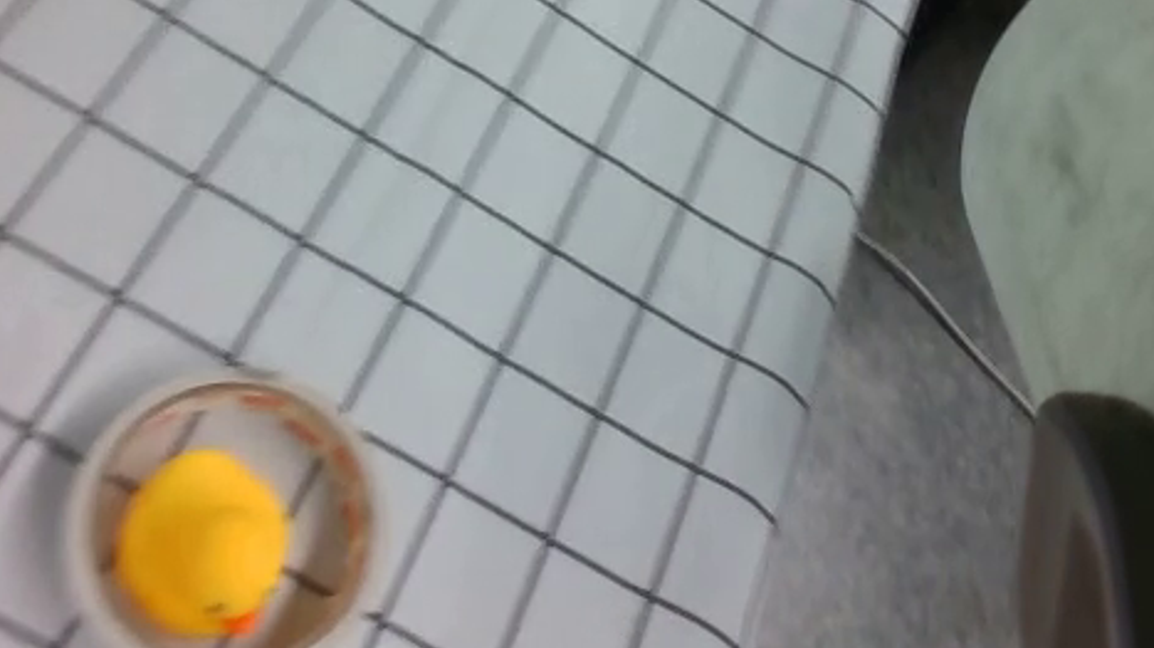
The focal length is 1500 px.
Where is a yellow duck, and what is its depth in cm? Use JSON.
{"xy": [203, 532], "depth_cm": 39.4}
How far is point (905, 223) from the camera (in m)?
1.51
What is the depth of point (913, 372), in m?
1.45
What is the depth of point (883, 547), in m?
1.34
